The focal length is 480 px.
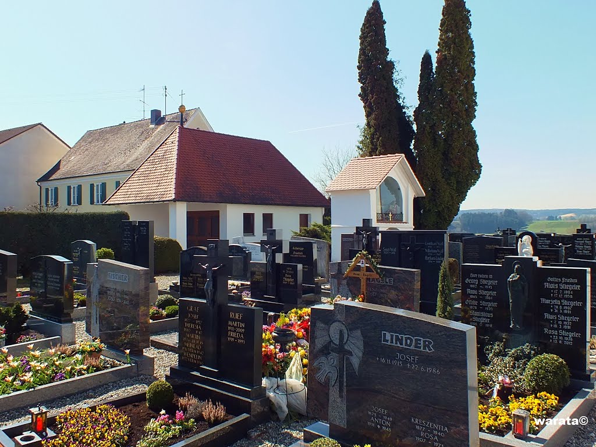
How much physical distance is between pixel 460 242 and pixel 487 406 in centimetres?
1136

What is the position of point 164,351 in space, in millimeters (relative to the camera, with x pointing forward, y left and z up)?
(8469, 2333, -2231)

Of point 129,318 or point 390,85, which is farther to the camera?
point 390,85

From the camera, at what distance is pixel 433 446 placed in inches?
153

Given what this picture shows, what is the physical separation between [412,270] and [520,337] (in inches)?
88.6

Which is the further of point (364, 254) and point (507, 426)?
point (364, 254)

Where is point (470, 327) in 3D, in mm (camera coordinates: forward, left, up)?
(3842, -1367, -823)

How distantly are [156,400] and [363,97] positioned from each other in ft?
87.3

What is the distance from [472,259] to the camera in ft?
52.0

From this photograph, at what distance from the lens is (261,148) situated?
30.5 m

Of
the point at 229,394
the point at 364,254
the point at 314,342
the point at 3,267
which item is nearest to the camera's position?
the point at 314,342

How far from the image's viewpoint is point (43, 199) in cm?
3494

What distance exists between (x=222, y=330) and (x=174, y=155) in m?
19.1

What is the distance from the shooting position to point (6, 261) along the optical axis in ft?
36.6

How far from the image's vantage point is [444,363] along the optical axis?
383cm

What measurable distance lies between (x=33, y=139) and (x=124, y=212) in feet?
65.7

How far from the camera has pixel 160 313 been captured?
34.4 feet

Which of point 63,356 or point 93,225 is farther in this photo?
point 93,225

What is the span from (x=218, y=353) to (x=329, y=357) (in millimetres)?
2027

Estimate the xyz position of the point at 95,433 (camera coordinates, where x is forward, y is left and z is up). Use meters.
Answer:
(4.83, 2.02, -2.09)

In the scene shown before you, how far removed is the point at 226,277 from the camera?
648 cm

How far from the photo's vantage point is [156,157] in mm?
24938

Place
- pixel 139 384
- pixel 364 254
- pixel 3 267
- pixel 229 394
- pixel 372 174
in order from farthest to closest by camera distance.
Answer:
1. pixel 372 174
2. pixel 3 267
3. pixel 364 254
4. pixel 139 384
5. pixel 229 394
